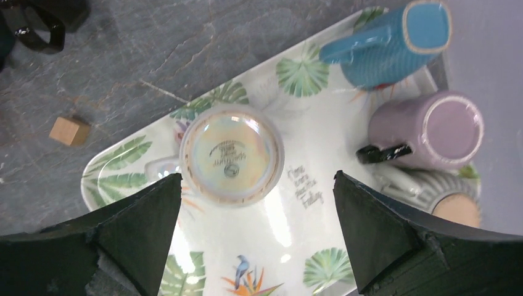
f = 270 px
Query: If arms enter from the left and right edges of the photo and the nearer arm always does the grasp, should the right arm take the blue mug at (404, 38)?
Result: yes
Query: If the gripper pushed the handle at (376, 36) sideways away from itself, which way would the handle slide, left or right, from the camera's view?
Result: right
